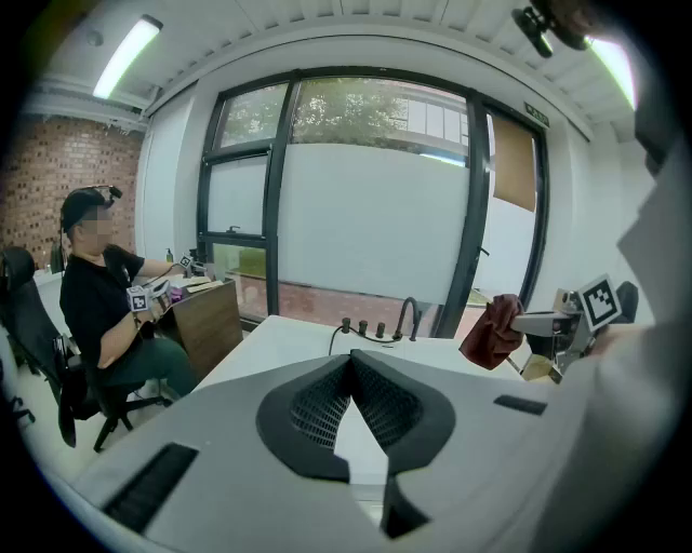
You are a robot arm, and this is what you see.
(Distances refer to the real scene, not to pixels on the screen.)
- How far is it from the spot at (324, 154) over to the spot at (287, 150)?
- Best guess: 0.316 m.
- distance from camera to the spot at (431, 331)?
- It's roughly 1.336 m from the lens.
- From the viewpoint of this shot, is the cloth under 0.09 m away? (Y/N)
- N
